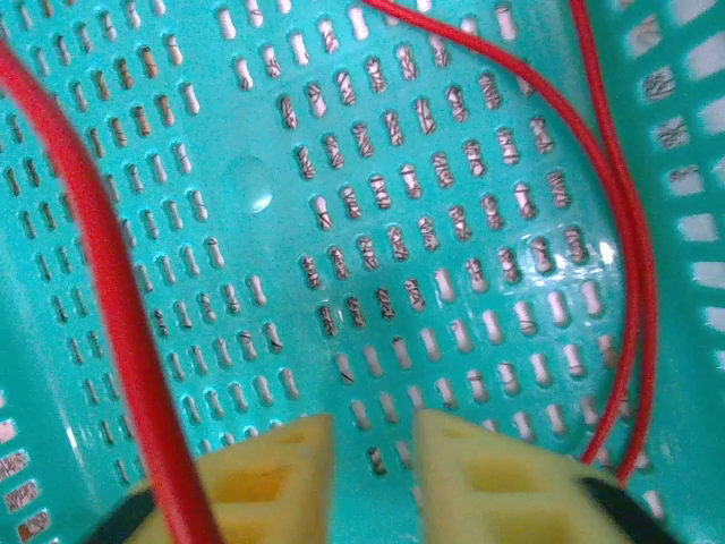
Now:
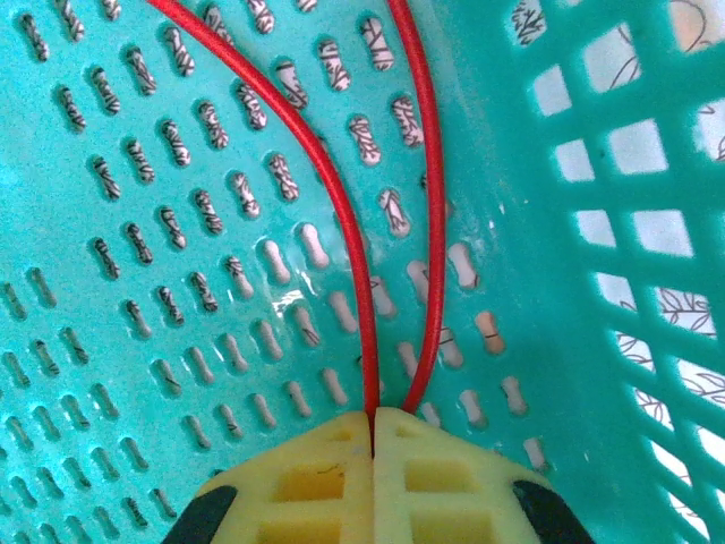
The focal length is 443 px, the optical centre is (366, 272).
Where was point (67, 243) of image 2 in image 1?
[284, 258]
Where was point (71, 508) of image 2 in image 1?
hidden
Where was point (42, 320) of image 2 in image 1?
[250, 314]
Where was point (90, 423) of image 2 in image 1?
[271, 400]
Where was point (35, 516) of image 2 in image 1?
hidden
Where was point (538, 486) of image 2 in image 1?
on the gripper
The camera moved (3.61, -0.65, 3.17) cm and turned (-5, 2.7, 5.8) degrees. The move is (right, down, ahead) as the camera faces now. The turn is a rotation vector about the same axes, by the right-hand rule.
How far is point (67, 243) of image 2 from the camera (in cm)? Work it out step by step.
Match in image 1: (284, 258)
Lens distortion: small
With the camera's turn undone = (284, 258) rotated by (5, -2.7, -5.8) degrees = (259, 228)
Disparity in x = 259 - 67 = 192 px
Pixels from centre = 259 - 366 = -107 px
Depth = (focal length * move right - pixels from centre * move ahead) / disparity = (443 * 3.61 - (-107) * 3.17) / 192 = (1599.23 - (-339.19)) / 192 = 1938.42 / 192 = 10.1 cm
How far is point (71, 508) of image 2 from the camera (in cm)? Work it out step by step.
Match in image 1: hidden, so can't triangulate
Estimated depth ≈ 11.5 cm
